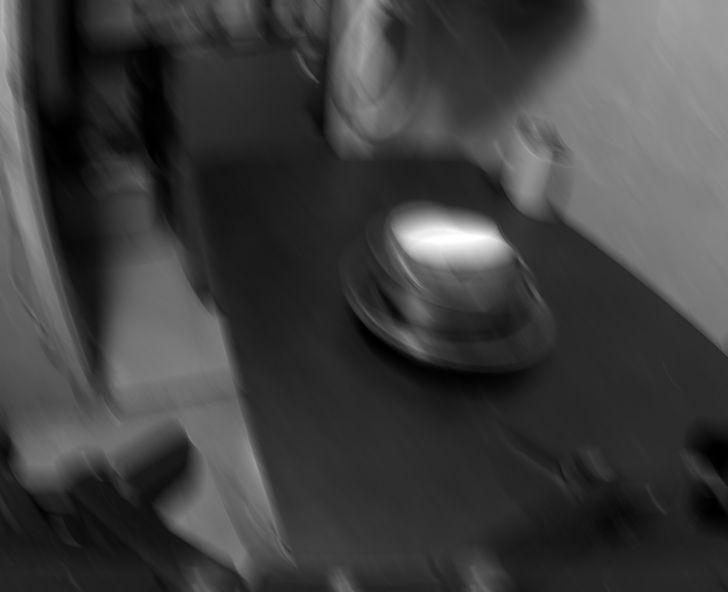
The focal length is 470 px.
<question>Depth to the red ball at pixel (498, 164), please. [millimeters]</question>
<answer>The red ball at pixel (498, 164) sits about 666 millimetres away.</answer>
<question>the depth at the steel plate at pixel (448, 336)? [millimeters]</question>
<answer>330 millimetres or so.</answer>
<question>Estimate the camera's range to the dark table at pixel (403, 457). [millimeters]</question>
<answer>Depth: 274 millimetres.</answer>
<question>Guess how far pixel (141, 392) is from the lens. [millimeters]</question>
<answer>1223 millimetres, roughly.</answer>
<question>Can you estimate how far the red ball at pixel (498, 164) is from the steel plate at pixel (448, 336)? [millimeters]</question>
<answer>My estimate is 428 millimetres.</answer>
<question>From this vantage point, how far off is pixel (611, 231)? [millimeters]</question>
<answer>The depth is 562 millimetres.</answer>
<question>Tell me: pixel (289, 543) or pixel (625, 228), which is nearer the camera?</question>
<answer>Pixel (289, 543) is the nearer one.</answer>
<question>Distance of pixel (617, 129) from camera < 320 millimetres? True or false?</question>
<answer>False</answer>
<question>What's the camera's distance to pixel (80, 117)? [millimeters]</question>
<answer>1473 millimetres from the camera.</answer>
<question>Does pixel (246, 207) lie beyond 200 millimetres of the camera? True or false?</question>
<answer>True</answer>
